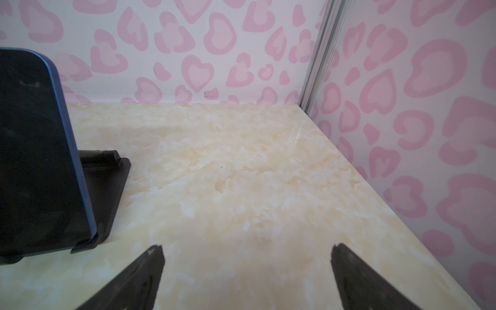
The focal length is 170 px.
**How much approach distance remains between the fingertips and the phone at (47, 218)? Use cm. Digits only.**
4.5

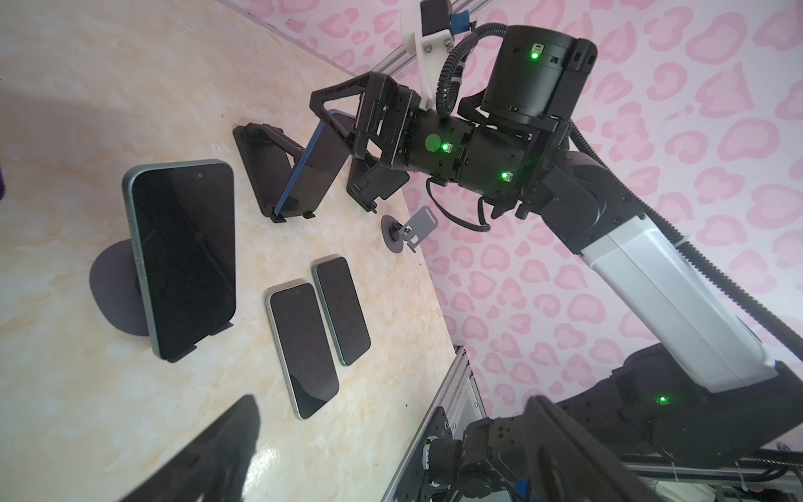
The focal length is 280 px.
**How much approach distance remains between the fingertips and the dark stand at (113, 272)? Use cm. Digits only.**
14.0

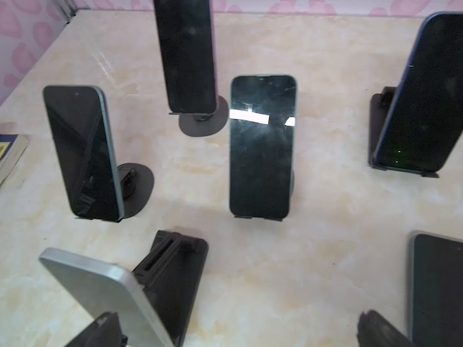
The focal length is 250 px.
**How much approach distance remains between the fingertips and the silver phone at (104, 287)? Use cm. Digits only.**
5.8

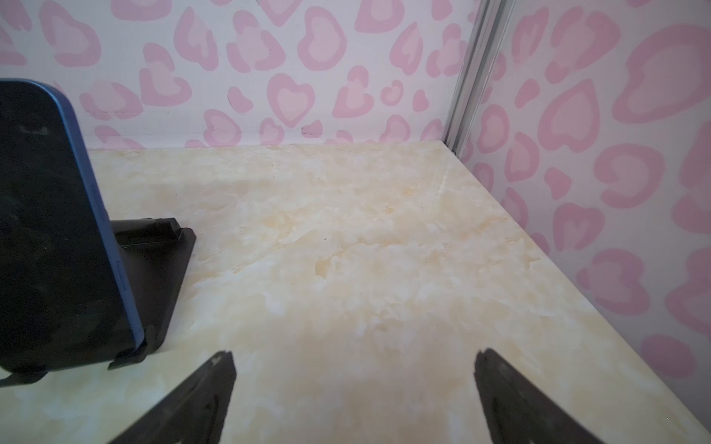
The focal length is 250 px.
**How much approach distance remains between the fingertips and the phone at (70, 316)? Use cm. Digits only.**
4.4

